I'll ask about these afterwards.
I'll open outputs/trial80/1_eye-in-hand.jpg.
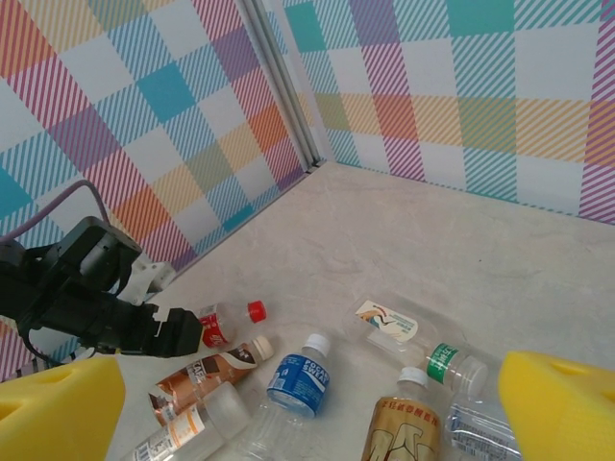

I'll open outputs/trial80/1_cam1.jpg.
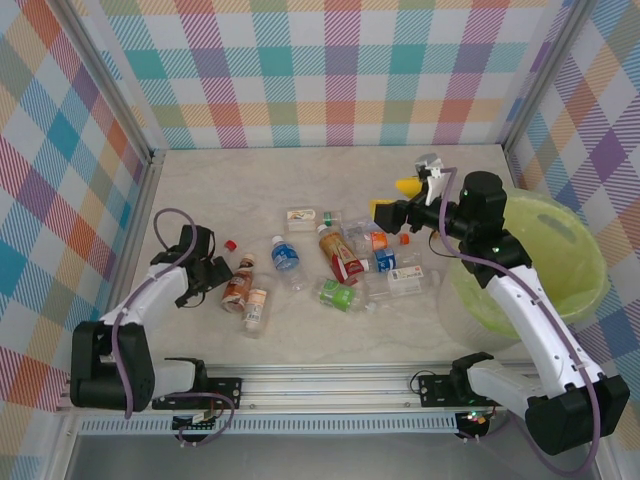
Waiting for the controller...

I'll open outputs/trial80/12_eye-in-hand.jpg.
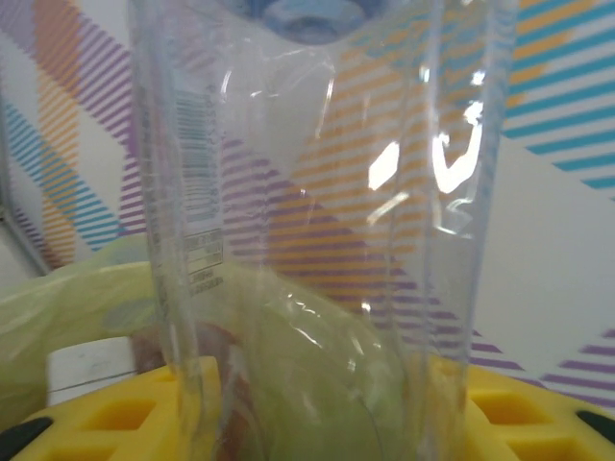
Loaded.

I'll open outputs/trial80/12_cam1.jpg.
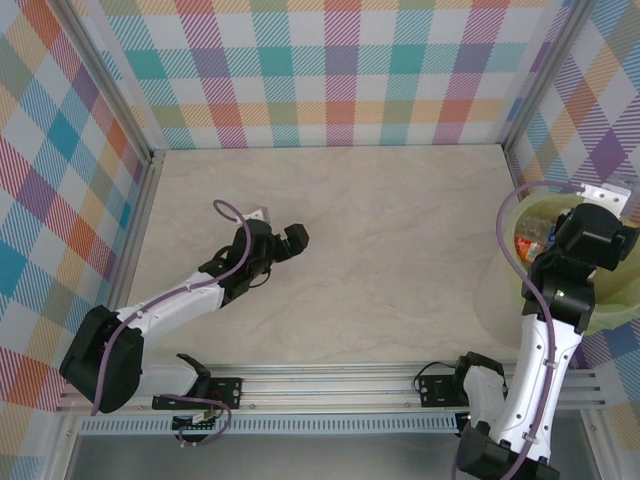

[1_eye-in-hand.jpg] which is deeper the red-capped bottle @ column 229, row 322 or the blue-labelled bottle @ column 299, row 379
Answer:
the red-capped bottle
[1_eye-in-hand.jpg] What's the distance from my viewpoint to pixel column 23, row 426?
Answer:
about 6.3 centimeters
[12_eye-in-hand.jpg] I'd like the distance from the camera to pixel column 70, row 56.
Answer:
about 36.0 centimeters
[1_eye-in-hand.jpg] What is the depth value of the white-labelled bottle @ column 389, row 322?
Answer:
about 43.5 centimeters
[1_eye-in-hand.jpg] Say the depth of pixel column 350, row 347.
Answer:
about 49.8 centimeters
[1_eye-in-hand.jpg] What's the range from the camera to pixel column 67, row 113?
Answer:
about 63.8 centimeters
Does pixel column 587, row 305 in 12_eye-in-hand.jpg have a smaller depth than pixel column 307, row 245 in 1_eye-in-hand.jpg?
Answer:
yes
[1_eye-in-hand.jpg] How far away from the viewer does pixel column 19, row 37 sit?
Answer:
about 57.4 centimeters
